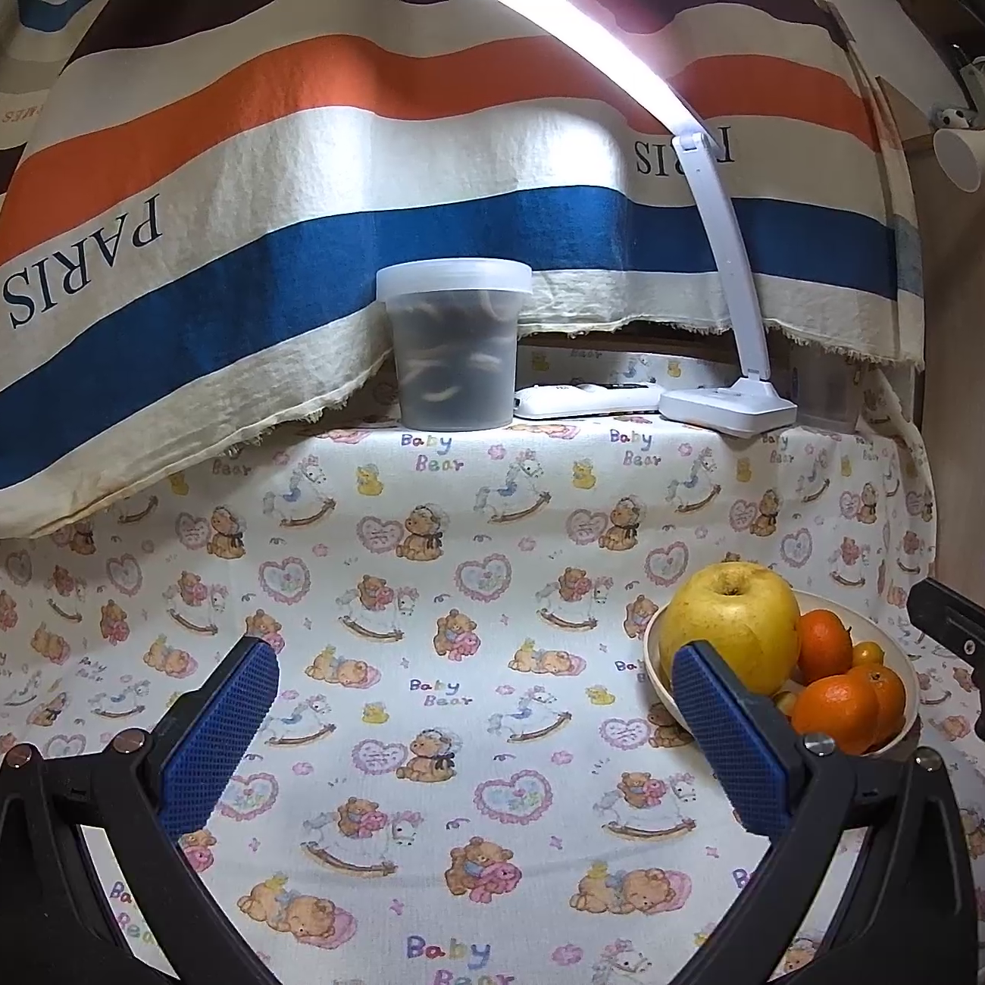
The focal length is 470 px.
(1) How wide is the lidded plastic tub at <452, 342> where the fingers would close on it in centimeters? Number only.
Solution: 8.0
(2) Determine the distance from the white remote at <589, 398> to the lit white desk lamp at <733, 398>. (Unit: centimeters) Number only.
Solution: 11.4
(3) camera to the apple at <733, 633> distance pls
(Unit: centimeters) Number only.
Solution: 19.5
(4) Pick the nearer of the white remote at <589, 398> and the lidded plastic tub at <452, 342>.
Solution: lidded plastic tub
